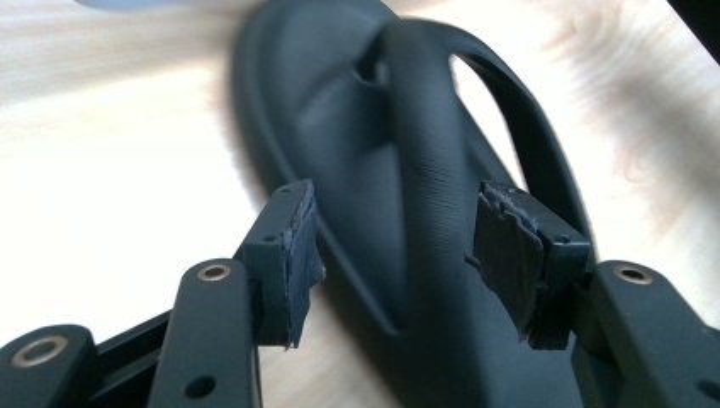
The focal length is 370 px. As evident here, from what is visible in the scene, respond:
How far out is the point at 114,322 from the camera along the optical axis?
4.87 inches

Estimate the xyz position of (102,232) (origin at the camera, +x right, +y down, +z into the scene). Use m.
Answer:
(-0.093, 0.010, 0.132)

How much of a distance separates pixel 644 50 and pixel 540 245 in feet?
1.276

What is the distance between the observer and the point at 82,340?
0.056 m

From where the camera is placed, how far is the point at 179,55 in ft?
0.548

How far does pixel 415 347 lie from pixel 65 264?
0.402 feet

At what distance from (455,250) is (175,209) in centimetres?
10.7

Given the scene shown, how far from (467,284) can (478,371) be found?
2.8 cm

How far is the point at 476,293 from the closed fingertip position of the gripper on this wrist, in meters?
0.041

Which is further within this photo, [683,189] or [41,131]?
[683,189]

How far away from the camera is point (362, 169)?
164 millimetres

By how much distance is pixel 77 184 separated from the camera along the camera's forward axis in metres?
0.134

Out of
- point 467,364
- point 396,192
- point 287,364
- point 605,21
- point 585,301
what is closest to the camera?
point 585,301

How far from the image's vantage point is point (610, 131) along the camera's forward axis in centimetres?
27.6

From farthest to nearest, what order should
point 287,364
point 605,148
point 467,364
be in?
1. point 605,148
2. point 287,364
3. point 467,364

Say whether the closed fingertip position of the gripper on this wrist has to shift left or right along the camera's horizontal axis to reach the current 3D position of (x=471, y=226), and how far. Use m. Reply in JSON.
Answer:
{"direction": "right", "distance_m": 0.028}

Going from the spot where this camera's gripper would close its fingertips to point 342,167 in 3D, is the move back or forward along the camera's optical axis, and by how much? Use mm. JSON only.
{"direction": "forward", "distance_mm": 48}

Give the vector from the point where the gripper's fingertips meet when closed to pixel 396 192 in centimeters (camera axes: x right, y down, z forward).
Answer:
(0.6, -0.7, 5.2)

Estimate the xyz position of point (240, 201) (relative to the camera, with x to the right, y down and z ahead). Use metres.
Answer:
(-0.050, -0.001, 0.154)

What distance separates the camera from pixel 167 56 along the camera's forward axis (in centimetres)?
16.4

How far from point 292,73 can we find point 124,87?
7.0cm

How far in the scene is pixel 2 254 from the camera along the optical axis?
119 millimetres

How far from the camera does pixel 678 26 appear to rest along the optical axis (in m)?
0.398

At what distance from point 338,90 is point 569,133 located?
0.177 metres

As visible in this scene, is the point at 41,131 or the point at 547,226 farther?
the point at 41,131

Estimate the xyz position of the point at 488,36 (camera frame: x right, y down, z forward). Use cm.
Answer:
(9.1, -11.9, 26.1)

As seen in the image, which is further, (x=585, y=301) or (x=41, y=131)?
(x=41, y=131)
